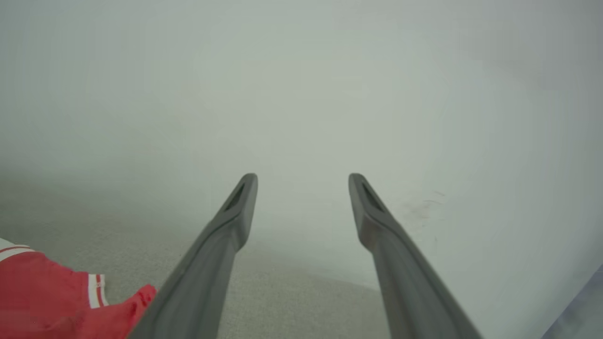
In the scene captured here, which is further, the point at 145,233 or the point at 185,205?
the point at 185,205

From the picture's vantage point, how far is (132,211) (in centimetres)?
54.9

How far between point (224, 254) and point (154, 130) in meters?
0.53

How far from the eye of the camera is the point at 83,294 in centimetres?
22.4

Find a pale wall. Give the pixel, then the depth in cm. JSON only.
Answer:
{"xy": [302, 71], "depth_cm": 45.6}

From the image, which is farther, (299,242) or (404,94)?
(299,242)

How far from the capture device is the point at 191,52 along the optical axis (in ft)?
1.49

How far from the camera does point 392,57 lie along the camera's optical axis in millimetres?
444

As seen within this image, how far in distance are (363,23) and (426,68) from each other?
152 millimetres

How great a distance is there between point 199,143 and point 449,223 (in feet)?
1.97

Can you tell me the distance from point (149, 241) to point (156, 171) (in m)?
0.24

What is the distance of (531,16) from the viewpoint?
412 mm

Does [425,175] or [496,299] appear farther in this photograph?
[496,299]

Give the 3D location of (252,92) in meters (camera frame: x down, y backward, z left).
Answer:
(-0.156, -0.470, 0.098)

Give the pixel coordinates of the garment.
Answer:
(51, 301)

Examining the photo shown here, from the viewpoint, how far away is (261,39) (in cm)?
44.5

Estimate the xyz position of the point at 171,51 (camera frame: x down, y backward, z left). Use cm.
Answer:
(-23.7, -45.5, 26.0)

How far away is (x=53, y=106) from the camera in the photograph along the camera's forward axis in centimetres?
48.9

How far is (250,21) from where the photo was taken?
0.44 metres
